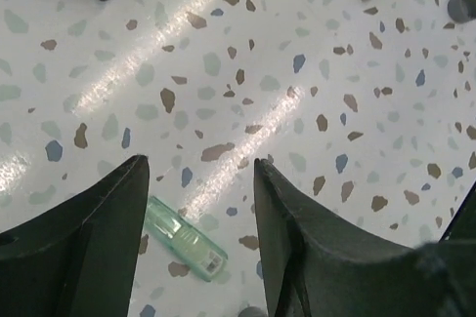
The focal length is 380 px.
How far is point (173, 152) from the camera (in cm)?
31.2
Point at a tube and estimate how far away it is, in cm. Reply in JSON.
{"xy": [186, 236], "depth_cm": 29.5}
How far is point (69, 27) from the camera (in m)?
0.299
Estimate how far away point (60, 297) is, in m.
0.064
